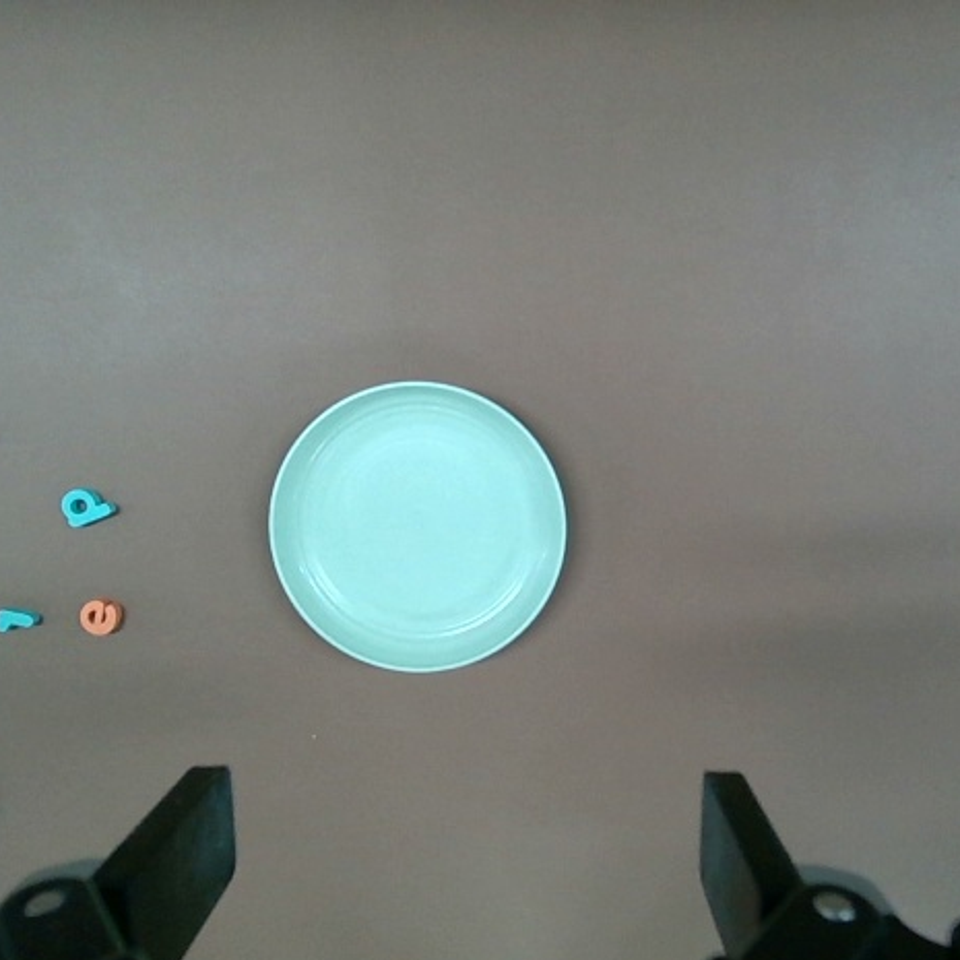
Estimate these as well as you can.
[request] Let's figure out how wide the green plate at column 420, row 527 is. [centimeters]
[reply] Something like 19.8 centimeters.
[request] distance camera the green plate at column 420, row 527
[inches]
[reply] Approximately 21.9 inches.
